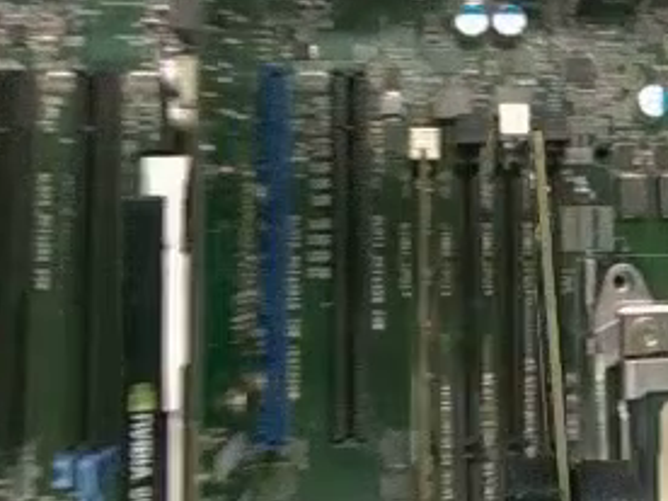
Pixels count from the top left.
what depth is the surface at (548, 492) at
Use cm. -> 14.8 cm
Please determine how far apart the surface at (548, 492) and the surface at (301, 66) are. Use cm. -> 13.2 cm
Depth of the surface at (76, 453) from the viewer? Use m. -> 0.238 m
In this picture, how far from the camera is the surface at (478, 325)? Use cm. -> 23.7 cm
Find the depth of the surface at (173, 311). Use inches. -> 6.9 in
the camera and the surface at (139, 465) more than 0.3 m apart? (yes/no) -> no
